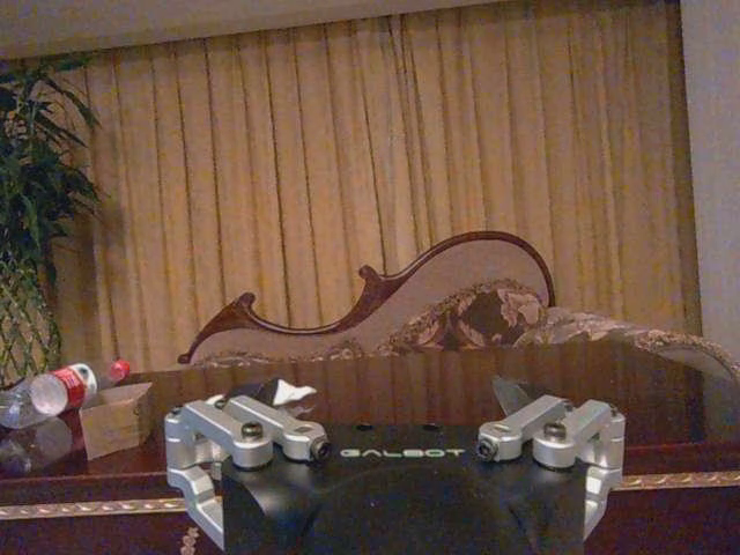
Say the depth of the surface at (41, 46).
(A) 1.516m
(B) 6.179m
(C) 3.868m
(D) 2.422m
D

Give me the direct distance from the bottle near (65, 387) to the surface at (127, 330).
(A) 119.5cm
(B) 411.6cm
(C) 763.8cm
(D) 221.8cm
D

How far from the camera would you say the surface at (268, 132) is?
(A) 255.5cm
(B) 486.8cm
A

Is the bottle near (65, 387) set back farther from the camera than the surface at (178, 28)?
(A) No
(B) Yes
A

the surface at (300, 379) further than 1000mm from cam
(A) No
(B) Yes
A

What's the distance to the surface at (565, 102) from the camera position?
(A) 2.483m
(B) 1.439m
A

